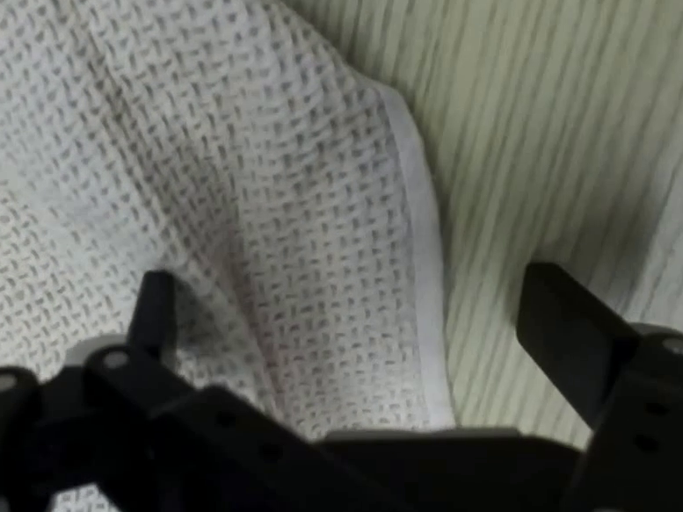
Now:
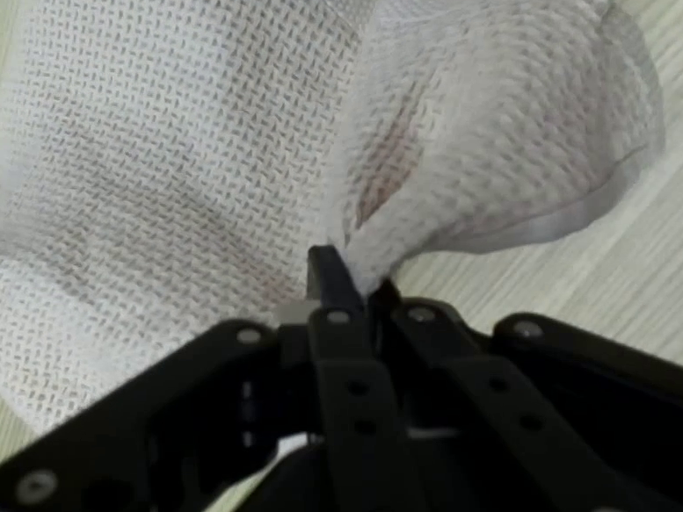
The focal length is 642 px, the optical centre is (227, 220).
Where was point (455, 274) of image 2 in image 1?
out of view
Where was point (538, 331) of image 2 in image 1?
on the gripper
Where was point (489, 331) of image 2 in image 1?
out of view
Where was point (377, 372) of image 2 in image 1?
on the gripper
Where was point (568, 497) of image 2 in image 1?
on the gripper
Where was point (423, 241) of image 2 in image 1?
moved
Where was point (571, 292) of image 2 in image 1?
out of view
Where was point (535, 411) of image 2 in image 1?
on the gripper
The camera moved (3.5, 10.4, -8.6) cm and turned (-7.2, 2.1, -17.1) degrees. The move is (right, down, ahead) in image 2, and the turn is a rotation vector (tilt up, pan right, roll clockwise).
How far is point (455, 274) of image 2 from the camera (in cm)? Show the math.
Same point in image 1: out of view, so can't triangulate
Depth ~ 27.4 cm
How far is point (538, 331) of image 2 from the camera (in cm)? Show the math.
Same point in image 1: it moves with the camera, so can't triangulate
Depth ~ 11.9 cm
